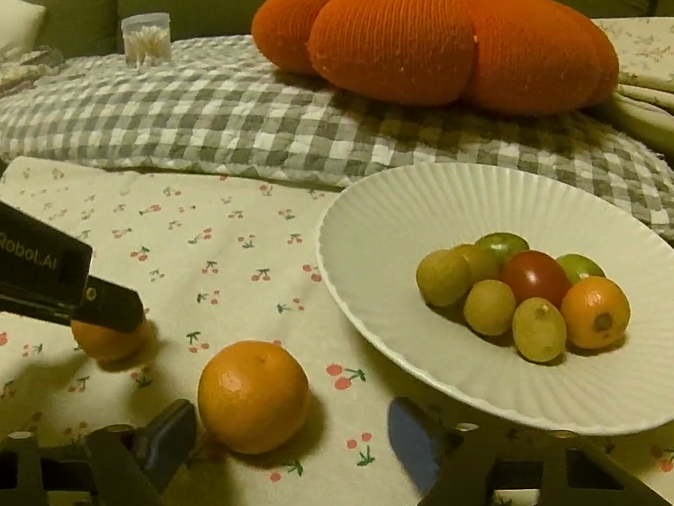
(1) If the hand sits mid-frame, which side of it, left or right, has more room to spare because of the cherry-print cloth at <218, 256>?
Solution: Right
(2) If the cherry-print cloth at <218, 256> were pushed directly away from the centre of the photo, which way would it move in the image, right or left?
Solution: Left
